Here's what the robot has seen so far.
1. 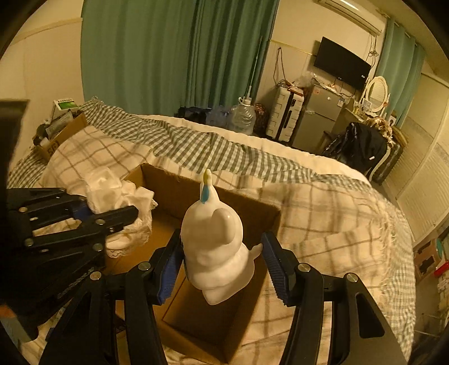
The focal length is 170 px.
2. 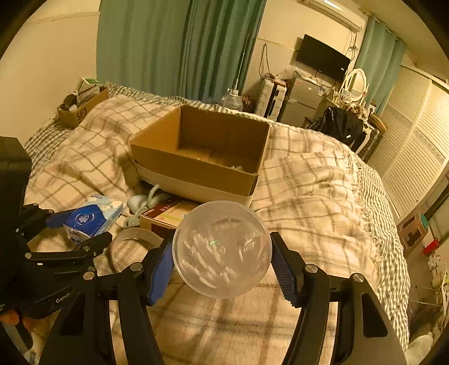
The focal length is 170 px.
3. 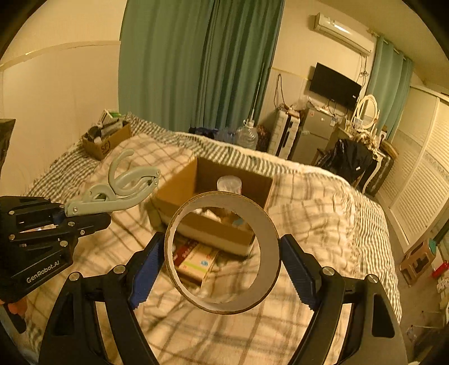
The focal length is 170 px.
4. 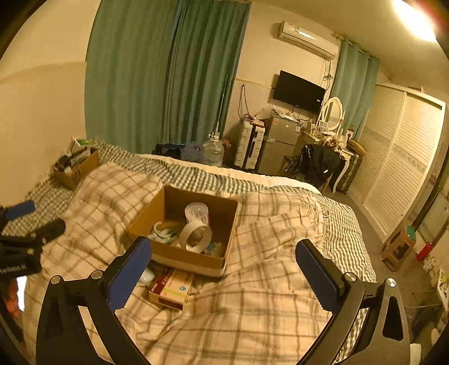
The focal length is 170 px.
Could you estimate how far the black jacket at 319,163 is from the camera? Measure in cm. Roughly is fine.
138
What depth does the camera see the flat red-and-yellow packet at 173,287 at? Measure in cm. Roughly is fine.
31
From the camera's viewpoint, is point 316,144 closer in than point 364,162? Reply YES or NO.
YES.
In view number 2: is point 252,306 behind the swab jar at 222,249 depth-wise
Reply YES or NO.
YES.
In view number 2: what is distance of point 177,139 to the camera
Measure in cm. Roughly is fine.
42
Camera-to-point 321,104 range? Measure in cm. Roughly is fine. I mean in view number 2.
182
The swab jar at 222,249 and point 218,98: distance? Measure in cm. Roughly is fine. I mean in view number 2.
252
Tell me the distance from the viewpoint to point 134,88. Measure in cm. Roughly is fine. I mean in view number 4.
129
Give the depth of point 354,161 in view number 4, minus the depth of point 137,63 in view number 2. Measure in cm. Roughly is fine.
102
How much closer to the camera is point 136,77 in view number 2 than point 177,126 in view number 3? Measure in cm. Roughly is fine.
87
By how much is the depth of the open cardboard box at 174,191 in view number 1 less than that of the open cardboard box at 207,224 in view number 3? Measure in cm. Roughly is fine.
7
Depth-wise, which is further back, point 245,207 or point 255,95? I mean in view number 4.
point 255,95
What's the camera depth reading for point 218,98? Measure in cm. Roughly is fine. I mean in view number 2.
224
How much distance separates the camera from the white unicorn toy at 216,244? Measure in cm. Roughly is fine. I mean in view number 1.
9
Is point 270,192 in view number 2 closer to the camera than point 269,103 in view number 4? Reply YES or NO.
YES.
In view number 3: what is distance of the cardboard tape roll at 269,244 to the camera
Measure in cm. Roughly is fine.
11
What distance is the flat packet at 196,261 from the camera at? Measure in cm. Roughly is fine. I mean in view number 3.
31
